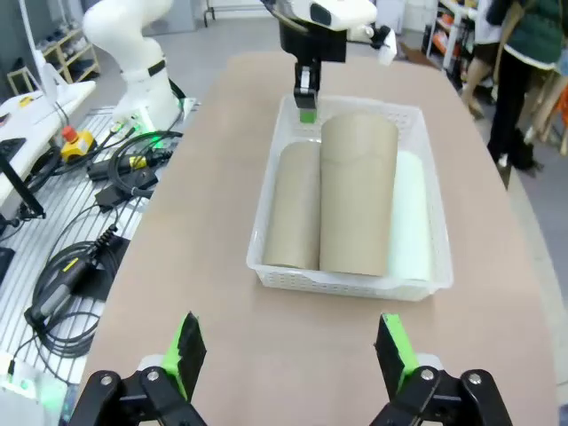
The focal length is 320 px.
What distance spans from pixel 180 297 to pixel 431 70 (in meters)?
0.818

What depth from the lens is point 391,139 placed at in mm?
308

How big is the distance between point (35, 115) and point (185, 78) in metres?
1.733

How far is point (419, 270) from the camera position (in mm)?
311

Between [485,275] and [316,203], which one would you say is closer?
[316,203]

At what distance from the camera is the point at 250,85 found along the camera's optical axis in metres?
0.667

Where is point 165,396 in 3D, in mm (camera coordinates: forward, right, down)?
(81, -35, 50)

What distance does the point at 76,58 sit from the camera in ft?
8.009

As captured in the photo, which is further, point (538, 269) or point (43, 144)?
point (538, 269)

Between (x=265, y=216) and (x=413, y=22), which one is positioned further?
(x=413, y=22)

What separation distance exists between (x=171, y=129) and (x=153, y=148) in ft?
0.273

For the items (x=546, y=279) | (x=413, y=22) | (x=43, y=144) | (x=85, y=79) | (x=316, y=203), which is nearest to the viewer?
(x=316, y=203)

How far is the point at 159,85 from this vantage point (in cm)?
69.6

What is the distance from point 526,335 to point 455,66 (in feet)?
8.948

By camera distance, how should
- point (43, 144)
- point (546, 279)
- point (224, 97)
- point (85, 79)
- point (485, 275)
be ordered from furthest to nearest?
point (85, 79)
point (546, 279)
point (43, 144)
point (224, 97)
point (485, 275)

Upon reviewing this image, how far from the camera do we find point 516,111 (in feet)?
4.617

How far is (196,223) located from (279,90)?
14.72 inches

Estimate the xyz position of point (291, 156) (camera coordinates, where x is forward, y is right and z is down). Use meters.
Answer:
(0.372, 0.006, -0.081)

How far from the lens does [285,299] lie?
14.46 inches

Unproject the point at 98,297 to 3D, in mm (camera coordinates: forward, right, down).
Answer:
(501, -337, 128)

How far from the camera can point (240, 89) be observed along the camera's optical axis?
65.7 cm

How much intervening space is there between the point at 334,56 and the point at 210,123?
301mm

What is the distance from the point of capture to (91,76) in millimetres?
2588
